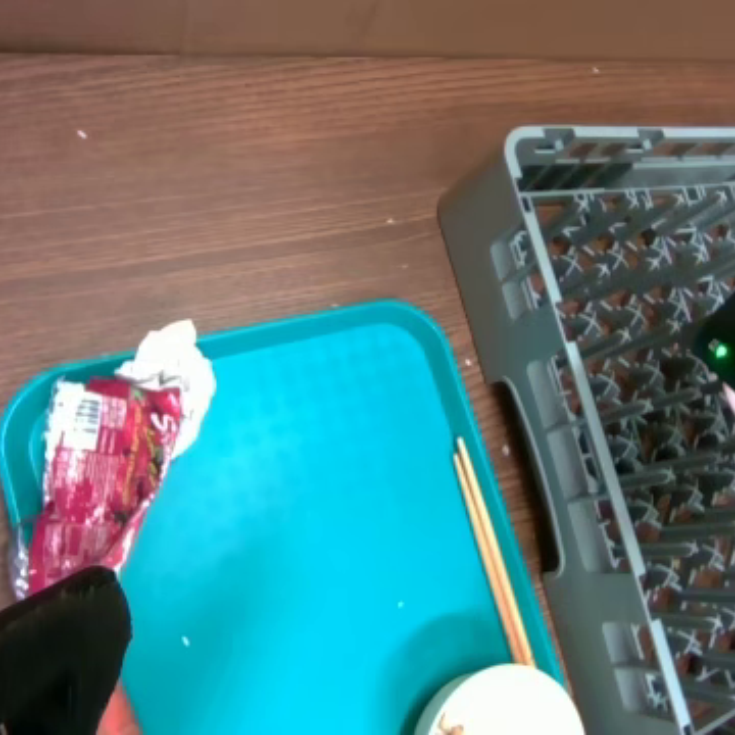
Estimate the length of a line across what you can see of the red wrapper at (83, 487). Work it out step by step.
Real size ≈ 5.9 cm
Endpoints: (45, 480), (149, 501)
Size in pixels = √((149 - 45)² + (501 - 480)²) = 106 px
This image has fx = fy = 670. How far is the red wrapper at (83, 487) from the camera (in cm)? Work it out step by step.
Distance = focal length · real size / size in pixels = 670 · 5.9 / 106 = 37.3 cm
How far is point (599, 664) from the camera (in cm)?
47.4
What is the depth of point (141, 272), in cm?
45.1
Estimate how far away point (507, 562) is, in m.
0.497
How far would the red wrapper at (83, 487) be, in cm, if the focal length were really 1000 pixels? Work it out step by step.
Distance = focal length · real size / size in pixels = 1000 · 5.9 / 106 = 55.7 cm
